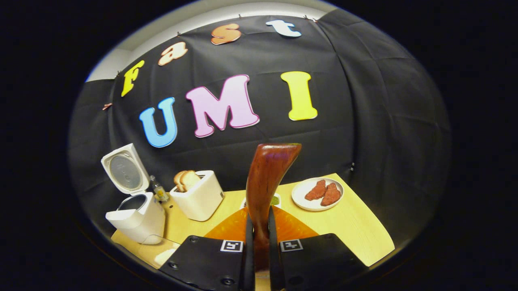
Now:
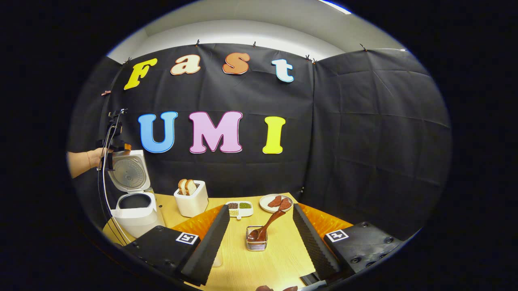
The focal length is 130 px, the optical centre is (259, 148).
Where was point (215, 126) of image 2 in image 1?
[218, 98]
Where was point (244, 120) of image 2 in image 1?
[253, 83]
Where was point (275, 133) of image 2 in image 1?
[301, 92]
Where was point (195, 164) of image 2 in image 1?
[207, 151]
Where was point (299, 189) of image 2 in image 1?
[348, 167]
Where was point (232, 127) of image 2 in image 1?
[239, 94]
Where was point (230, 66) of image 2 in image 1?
[219, 37]
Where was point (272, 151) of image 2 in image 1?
[303, 116]
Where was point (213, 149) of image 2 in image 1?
[221, 127]
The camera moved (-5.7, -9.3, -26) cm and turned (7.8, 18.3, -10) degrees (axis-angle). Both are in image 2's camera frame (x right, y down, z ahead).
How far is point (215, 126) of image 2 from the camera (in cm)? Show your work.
Match in image 1: (218, 98)
Lens distortion: too large to triangulate
Depth by eye ≈ 80.4 cm
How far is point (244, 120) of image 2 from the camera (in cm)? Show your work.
Match in image 1: (253, 83)
Lens distortion: too large to triangulate
Depth by eye ≈ 85.1 cm
